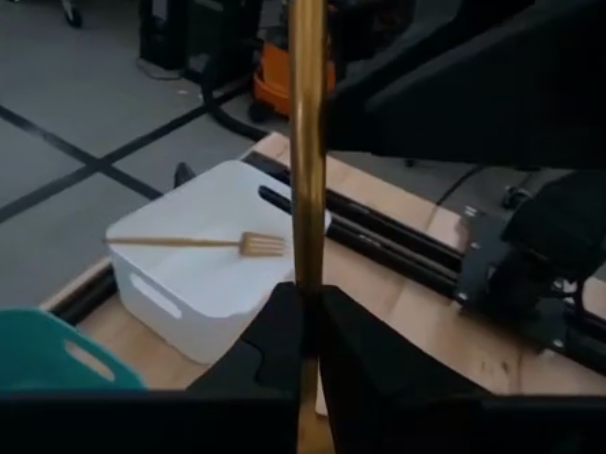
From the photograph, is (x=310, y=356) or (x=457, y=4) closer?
(x=310, y=356)

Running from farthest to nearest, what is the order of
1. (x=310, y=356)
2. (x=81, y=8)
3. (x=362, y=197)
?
(x=81, y=8) → (x=362, y=197) → (x=310, y=356)

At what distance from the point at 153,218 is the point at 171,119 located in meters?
2.14

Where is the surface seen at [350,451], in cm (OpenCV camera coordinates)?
(0.8, 3.9, 7.7)

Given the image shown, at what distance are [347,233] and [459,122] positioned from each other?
1.518 ft

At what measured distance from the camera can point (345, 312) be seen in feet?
0.29

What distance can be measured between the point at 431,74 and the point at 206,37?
2811mm

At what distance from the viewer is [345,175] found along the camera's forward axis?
674 millimetres

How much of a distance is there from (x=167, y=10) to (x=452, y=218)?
2597 mm

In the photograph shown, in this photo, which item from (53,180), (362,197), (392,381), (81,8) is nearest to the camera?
(392,381)

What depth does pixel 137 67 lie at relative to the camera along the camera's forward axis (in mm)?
2777

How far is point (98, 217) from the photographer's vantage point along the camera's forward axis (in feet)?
5.51

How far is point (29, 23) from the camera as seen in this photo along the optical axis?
2.90 meters

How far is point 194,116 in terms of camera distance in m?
2.46

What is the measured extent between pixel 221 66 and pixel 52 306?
8.429 feet

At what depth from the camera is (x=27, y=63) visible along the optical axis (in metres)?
2.50

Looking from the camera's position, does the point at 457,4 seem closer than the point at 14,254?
Yes

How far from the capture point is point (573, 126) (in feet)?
0.34

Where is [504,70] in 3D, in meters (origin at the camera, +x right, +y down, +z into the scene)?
(0.042, -0.033, 0.095)

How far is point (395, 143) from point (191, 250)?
0.41 metres

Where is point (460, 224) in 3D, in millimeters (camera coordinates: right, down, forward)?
(222, -4, 640)

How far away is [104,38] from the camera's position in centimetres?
298.7
